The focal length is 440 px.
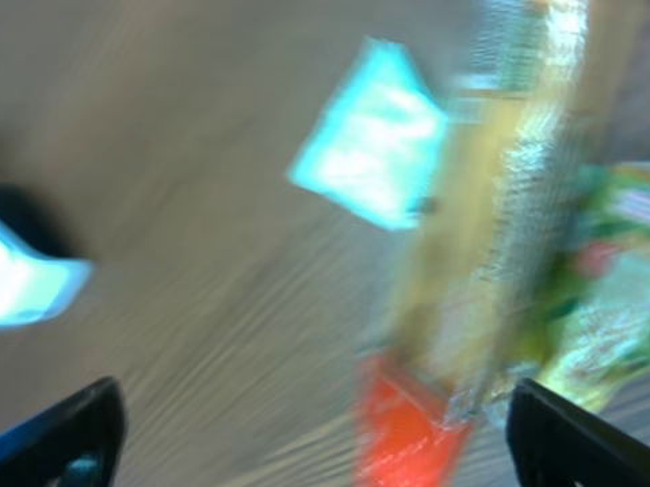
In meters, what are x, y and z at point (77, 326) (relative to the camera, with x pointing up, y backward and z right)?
(-0.079, -0.408, -0.234)

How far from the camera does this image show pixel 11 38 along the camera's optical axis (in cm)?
36.2

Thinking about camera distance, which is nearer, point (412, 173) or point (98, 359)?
point (412, 173)

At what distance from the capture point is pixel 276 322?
318 mm

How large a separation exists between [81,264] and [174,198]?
0.119m

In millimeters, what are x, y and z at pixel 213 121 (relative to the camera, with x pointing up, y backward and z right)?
(91, -324, -83)

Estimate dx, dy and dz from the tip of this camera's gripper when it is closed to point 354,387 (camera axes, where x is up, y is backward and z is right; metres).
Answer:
(-0.063, -0.203, 0.022)

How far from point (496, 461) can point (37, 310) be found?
0.394 metres

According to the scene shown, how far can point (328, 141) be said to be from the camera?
0.840 ft

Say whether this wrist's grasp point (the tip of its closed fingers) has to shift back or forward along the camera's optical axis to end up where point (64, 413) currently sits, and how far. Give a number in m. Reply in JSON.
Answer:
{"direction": "back", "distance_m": 0.021}

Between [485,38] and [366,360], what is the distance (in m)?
0.207

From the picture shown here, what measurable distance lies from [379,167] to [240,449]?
9.71 inches

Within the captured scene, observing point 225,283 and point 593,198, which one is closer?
point 593,198

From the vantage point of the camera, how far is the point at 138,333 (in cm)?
37.5

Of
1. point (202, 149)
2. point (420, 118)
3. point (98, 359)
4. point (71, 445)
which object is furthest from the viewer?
point (98, 359)

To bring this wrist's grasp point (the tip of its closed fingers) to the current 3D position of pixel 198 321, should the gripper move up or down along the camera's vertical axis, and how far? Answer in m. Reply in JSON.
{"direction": "down", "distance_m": 0.027}

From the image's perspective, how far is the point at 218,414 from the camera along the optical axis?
0.348 meters

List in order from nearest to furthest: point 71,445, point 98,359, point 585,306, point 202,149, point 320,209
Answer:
point 71,445
point 585,306
point 320,209
point 202,149
point 98,359

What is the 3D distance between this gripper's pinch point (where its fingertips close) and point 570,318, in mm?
155

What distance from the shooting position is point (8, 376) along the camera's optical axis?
1.517 feet

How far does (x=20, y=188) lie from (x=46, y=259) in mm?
109

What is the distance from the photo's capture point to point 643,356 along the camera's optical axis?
19.2 cm

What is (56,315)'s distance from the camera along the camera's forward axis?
0.417 m

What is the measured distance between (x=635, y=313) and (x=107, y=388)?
20.3cm

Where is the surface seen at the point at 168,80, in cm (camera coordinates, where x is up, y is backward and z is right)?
(12.7, -33.8, -12.2)

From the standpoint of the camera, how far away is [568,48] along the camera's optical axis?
22.9cm
